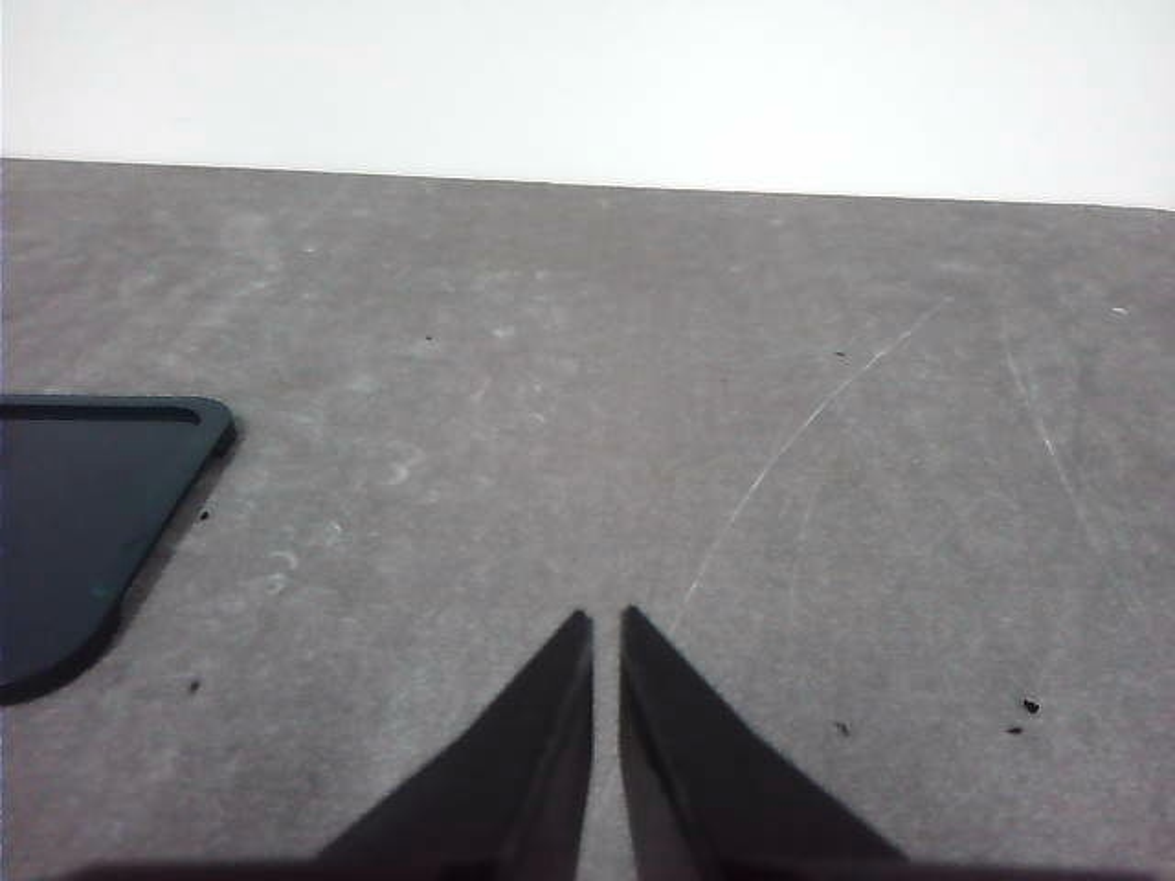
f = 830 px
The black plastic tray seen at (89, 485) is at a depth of 326 millimeters.
